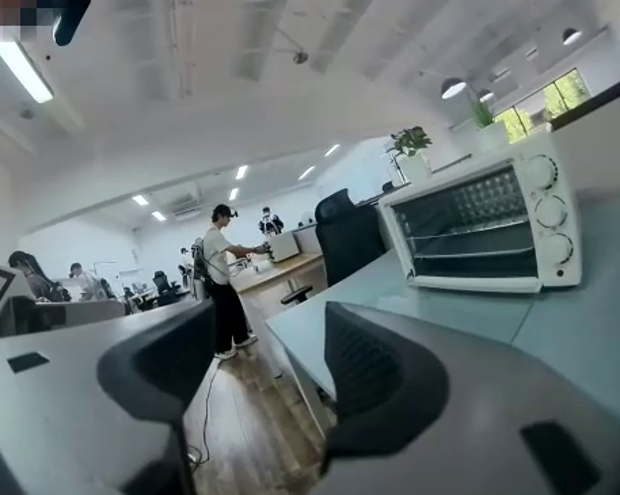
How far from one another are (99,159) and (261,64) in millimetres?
2696

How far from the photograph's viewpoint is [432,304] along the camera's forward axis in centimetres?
46.8

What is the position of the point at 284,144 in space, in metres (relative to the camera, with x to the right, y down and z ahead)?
(-0.350, -1.528, 2.784)

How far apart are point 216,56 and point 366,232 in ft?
9.269

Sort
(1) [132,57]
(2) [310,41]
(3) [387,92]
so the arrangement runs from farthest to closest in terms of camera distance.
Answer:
(3) [387,92] → (2) [310,41] → (1) [132,57]

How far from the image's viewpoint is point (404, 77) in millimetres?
3365

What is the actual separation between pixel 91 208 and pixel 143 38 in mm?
2172

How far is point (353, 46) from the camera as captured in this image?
2.440 meters

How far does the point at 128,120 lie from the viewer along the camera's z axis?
1.774 meters

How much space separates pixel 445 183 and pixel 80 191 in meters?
3.394

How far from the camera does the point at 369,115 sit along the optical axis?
3518 millimetres

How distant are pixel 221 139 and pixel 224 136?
0.195ft

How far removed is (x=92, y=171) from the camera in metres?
1.615

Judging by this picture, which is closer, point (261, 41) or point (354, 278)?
point (354, 278)

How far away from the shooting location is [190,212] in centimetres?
519.5

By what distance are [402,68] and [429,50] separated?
651 mm

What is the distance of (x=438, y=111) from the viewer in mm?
4350

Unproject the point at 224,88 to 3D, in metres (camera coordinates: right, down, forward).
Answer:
(-1.239, -2.405, 2.347)

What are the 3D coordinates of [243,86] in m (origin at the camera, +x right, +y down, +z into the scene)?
(-0.968, -2.519, 2.471)

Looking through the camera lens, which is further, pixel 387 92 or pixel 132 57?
pixel 387 92

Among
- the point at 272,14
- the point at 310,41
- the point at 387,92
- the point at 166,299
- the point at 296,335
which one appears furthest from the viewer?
the point at 166,299

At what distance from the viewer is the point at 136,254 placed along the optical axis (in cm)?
455.9

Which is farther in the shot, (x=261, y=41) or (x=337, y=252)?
(x=261, y=41)
